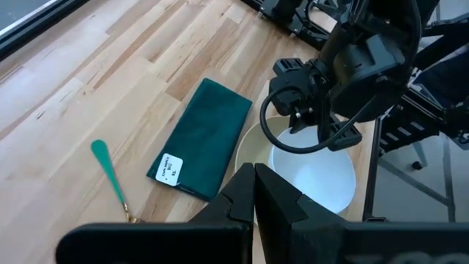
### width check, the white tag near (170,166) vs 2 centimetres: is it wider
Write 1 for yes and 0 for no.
1

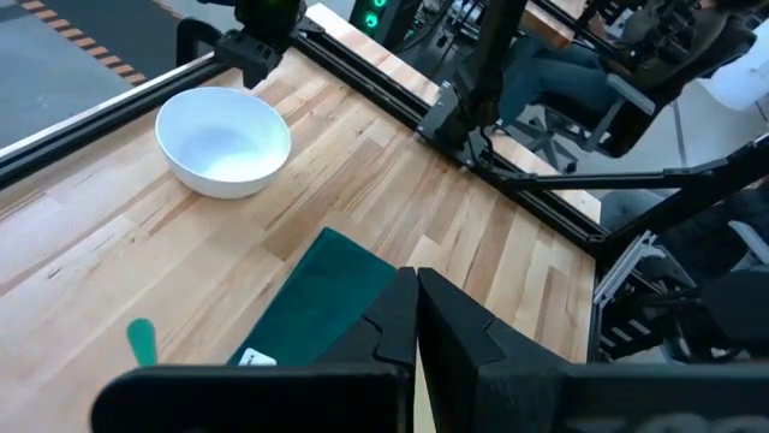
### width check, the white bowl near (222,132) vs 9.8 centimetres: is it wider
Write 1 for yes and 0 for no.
1

